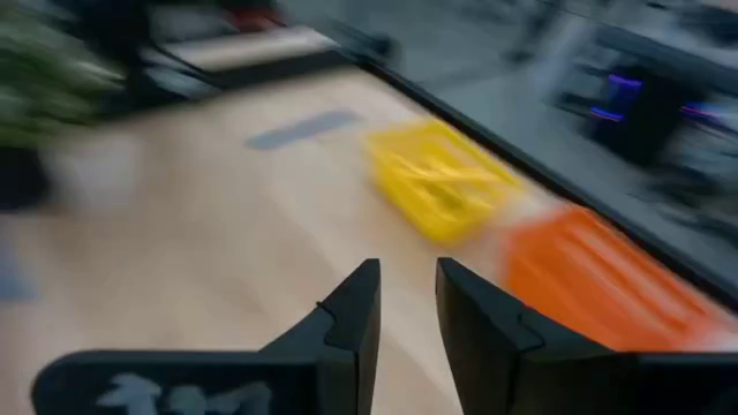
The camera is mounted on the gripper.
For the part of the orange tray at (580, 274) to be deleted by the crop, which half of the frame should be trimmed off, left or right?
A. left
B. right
B
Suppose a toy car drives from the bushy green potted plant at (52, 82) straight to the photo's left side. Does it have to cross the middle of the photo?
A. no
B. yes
A
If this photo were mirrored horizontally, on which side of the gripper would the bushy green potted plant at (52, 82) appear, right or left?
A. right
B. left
A
